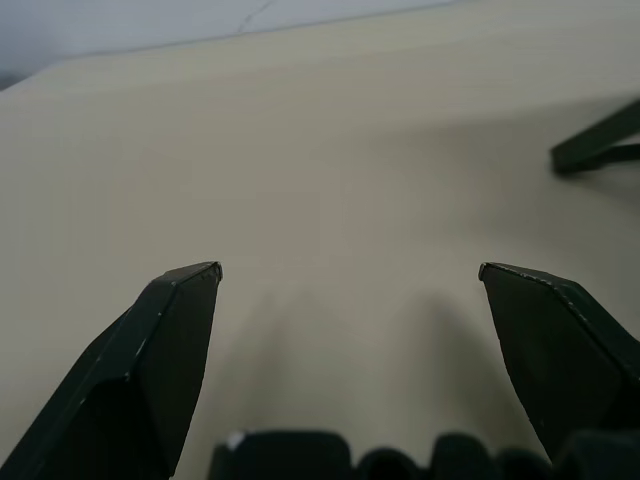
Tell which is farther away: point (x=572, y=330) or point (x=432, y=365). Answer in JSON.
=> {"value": "point (x=432, y=365)"}
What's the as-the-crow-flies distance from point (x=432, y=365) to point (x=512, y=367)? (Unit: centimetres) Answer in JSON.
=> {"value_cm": 2.5}
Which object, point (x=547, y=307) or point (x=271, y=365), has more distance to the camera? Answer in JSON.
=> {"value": "point (x=271, y=365)"}
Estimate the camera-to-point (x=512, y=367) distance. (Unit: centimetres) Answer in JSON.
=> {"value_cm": 8.6}
